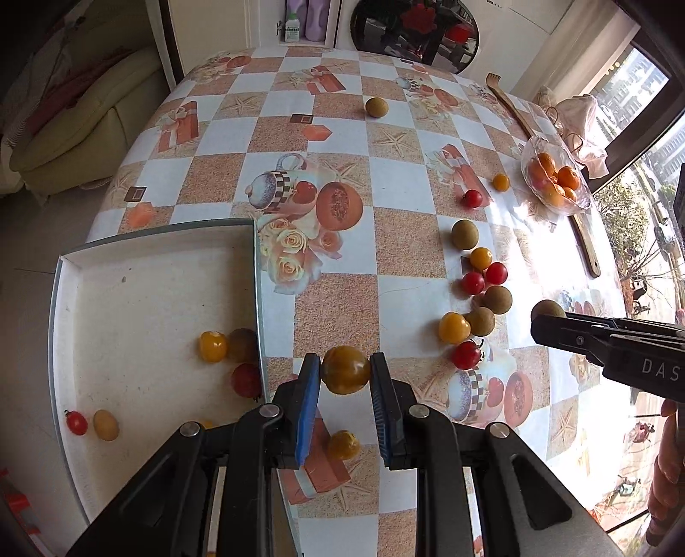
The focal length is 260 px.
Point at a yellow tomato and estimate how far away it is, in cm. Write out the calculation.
Pixel: (345, 369)
Opposite edges: (345, 345), (345, 395)
Size in the image = 395 - 345 = 50 px
Real size ≈ 2.3 cm
Depth = focal length × real size / size in the image = 260 × 2.3 / 50 = 12.0 cm
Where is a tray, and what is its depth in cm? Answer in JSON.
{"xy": [129, 300], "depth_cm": 16.9}
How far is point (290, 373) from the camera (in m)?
0.180
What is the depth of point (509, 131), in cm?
32.0
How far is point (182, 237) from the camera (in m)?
0.175
